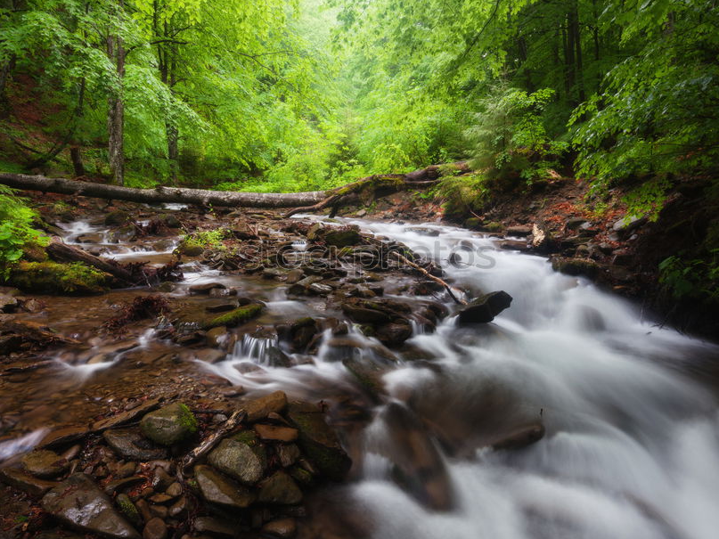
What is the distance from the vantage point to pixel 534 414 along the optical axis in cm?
304

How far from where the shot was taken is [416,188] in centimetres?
1139

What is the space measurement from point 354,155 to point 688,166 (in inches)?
627

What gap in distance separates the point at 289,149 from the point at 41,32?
905cm

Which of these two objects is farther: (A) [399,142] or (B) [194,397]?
(A) [399,142]

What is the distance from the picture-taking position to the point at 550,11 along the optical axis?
8.71 meters

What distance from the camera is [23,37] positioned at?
648cm

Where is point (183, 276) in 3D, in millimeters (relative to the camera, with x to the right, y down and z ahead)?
(-2995, 113, 5223)

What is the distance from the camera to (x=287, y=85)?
9.30 meters

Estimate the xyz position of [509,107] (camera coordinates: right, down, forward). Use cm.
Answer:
(363, -399, 784)

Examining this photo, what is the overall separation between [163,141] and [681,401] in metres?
14.8

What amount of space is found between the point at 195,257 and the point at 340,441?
522 cm

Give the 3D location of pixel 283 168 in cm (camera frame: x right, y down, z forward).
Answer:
(-398, -522, 1601)

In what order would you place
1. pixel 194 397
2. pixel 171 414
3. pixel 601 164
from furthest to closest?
pixel 601 164 > pixel 194 397 > pixel 171 414

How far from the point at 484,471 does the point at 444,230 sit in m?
7.00

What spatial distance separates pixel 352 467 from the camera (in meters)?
2.30

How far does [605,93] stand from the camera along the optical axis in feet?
11.5

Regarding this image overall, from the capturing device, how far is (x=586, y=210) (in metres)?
6.69

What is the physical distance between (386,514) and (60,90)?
18251 mm

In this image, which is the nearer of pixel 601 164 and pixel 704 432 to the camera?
pixel 704 432

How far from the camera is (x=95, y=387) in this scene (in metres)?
2.46

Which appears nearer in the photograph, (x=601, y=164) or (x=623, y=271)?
(x=601, y=164)

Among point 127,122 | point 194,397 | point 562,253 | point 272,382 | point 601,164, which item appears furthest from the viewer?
point 127,122
